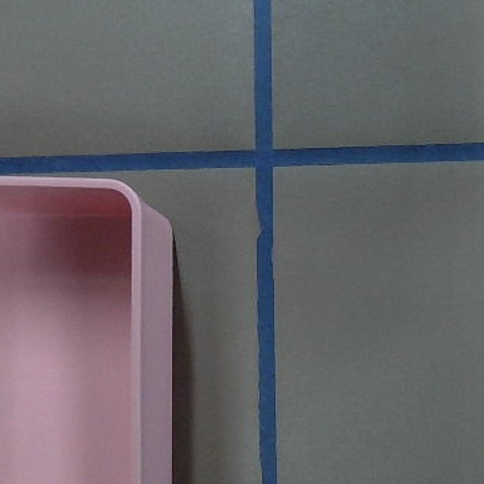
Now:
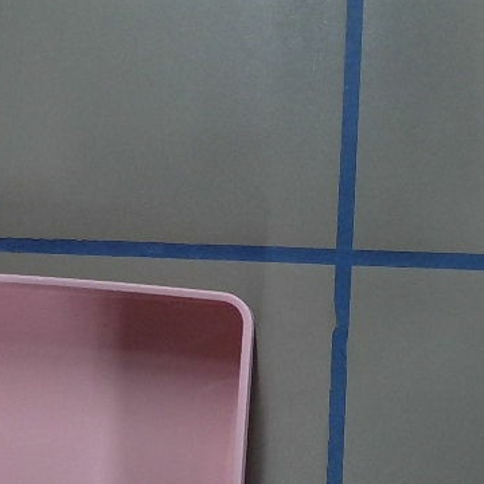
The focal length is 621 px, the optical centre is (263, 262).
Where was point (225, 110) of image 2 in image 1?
[128, 7]
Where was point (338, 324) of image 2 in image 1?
[262, 230]
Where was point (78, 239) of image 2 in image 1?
out of view
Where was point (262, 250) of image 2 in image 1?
[177, 156]
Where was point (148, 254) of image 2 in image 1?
[56, 169]
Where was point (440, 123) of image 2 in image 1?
[359, 5]
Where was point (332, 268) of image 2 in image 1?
[253, 170]
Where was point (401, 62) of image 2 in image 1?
out of view
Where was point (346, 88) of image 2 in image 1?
out of view
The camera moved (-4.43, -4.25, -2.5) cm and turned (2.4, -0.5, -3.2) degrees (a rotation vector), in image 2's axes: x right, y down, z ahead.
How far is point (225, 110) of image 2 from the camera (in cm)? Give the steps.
Same point in image 1: (128, 7)
Lens distortion: small
Corrected for the turn = (128, 7) rotated by (-2.4, 0.5, 3.2) degrees = (149, 30)
Disparity in y = 30 - 110 = -80 px
Pixels from centre = 30 - 262 = -232 px
Depth = (focal length * move down - pixels from centre * move ahead) / disparity = (621 * (-4.25) - (-232) * (-2.5)) / (-80) = (-2639.25 - 580) / (-80) = -3219.25 / (-80) = 40.2 cm
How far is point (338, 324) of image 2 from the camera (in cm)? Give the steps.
Same point in image 1: (262, 230)
Lens distortion: small
Corrected for the turn = (262, 230) rotated by (-2.4, 0.5, 3.2) degrees = (268, 256)
Disparity in x = 268 - 338 = -70 px
Pixels from centre = 268 - 263 = 5 px
Depth = (focal length * move right - pixels from centre * move ahead) / disparity = (621 * (-4.43) - 5 * (-2.5)) / (-70) = (-2751.03 - (-12.5)) / (-70) = -2738.53 / (-70) = 39.1 cm
